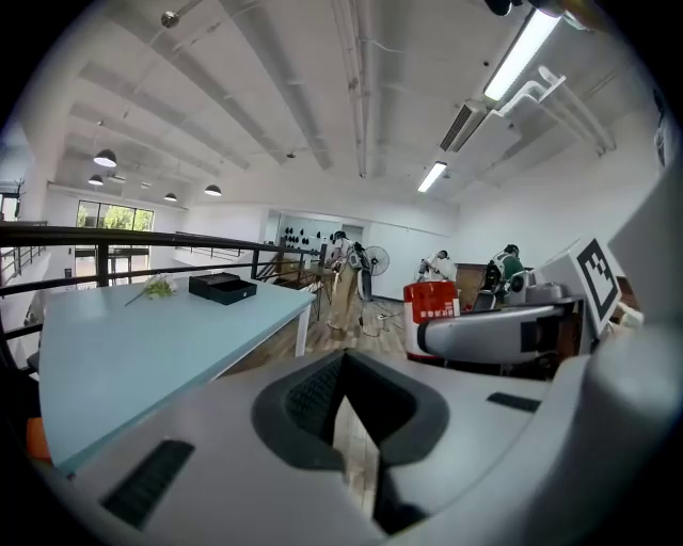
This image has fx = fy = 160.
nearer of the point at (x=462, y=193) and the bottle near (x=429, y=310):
The bottle near (x=429, y=310).
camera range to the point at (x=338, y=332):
6.9 ft.
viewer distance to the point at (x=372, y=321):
9.0 ft.
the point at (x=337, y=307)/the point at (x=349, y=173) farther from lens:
The point at (x=349, y=173).
